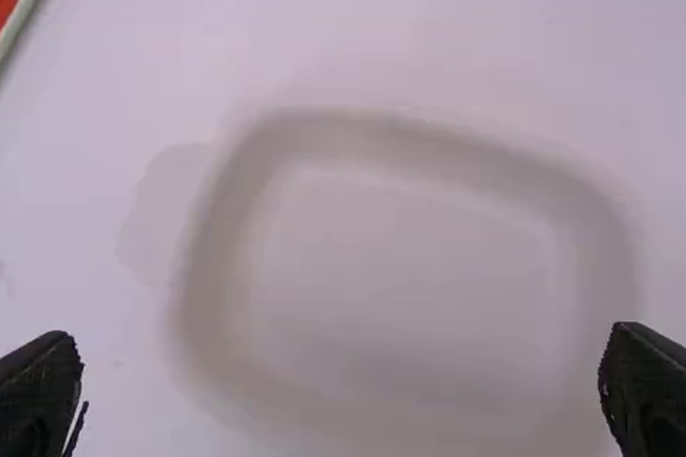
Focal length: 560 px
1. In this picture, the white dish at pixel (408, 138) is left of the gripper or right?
The white dish at pixel (408, 138)? right.
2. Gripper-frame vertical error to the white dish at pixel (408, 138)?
Move 3 cm down.
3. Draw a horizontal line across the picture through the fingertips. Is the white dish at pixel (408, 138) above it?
Yes.
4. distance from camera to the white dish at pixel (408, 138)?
Depth: 26 cm.
